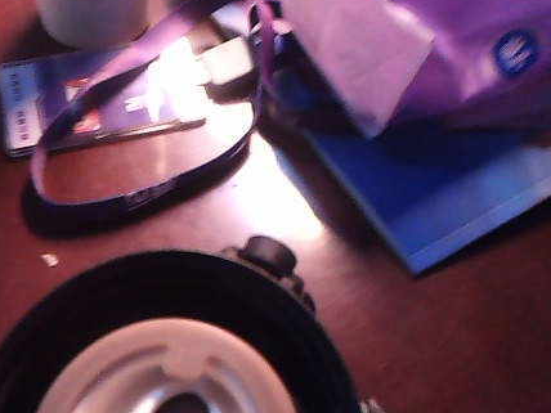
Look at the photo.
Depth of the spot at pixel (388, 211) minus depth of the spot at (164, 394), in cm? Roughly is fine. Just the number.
20
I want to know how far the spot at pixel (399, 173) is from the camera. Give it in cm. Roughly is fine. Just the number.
30
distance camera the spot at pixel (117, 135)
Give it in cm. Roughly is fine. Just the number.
30
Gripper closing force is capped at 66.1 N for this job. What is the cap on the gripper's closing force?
The gripper's closing force is capped at 66.1 N.
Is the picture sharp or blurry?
The picture is rather blurry, with soft edges throughout.
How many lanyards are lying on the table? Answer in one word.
One
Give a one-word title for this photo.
Tabletop
